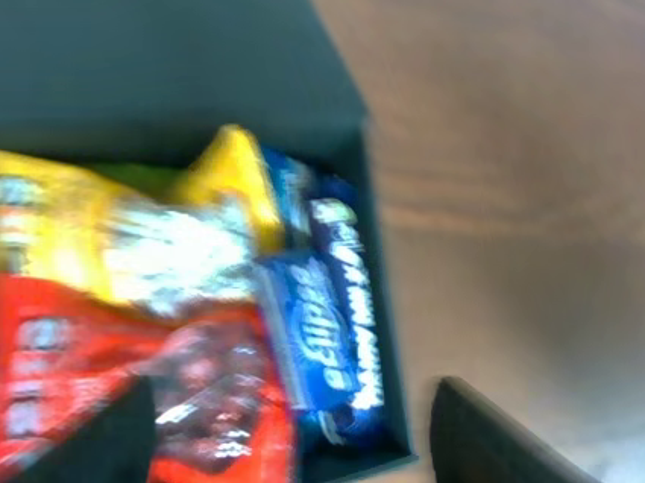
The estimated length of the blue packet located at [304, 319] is 76mm.
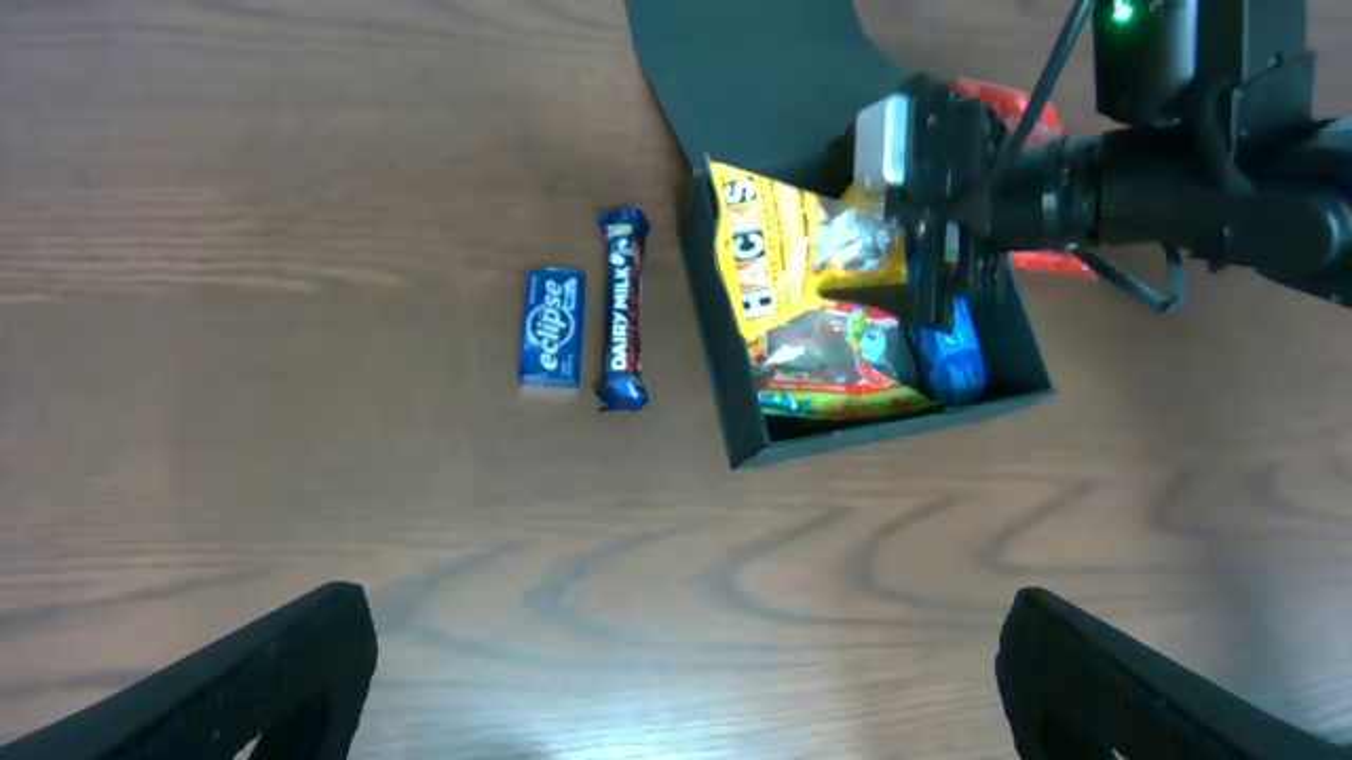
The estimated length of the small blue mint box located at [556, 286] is 80mm.
